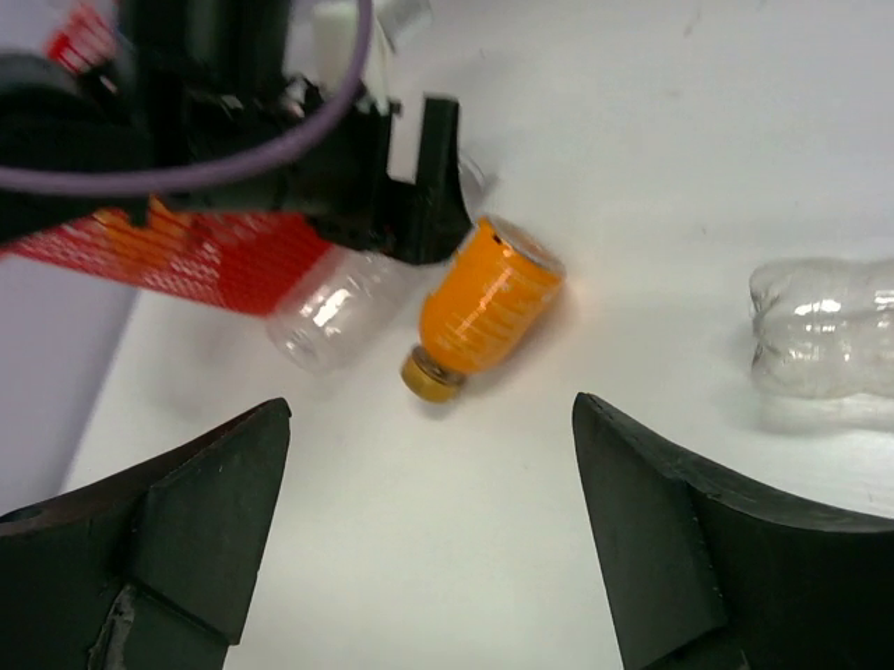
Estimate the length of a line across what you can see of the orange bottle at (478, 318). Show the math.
Actual span ≈ 5.9 cm
Endpoints: (436, 289), (517, 344)
Span in pixels = √((517 − 436)² + (344 − 289)²) = 98 px
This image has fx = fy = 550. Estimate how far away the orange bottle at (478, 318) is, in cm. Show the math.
Depth = focal length × actual span ÷ span in pixels = 550 × 5.9 ÷ 98 = 33.1 cm
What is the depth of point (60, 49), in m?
0.447
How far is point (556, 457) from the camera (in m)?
0.322
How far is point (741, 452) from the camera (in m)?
0.270
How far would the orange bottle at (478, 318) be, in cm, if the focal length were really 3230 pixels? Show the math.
Depth = focal length × actual span ÷ span in pixels = 3230 × 5.9 ÷ 98 = 194.5 cm
